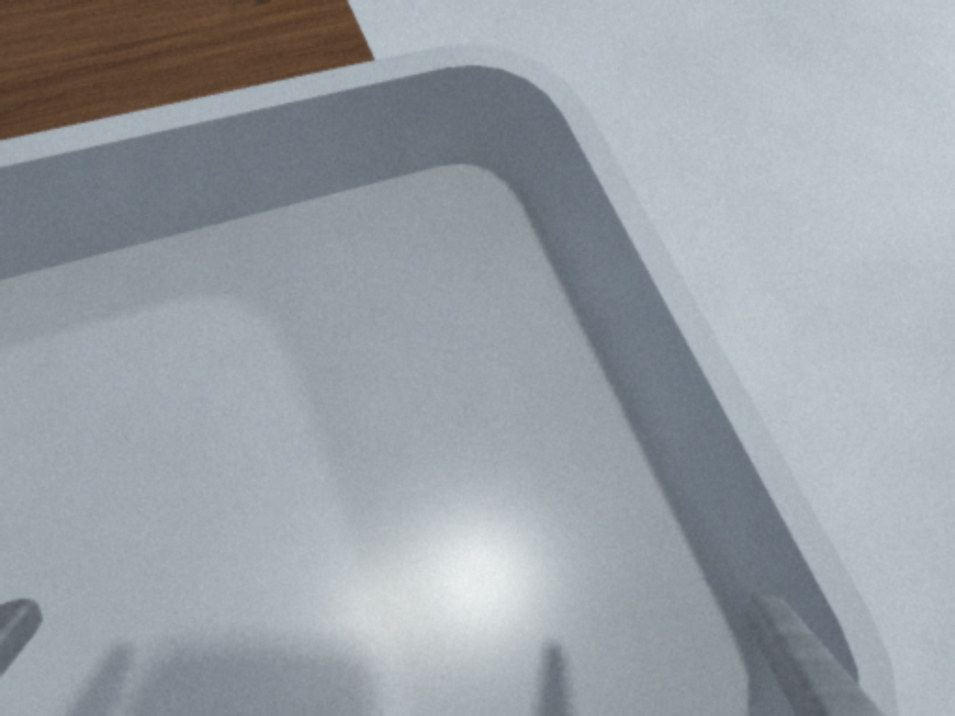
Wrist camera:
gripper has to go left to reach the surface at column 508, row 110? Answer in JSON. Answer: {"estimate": false}
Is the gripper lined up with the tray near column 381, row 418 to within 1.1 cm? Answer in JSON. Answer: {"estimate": false}
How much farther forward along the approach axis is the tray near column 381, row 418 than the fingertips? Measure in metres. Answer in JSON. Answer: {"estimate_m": 0.10}
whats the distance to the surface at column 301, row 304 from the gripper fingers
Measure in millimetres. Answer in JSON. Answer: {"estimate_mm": 125}
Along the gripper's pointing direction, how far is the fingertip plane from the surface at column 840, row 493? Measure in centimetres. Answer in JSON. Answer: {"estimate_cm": 10}
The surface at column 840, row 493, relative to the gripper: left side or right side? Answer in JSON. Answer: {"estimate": "right"}
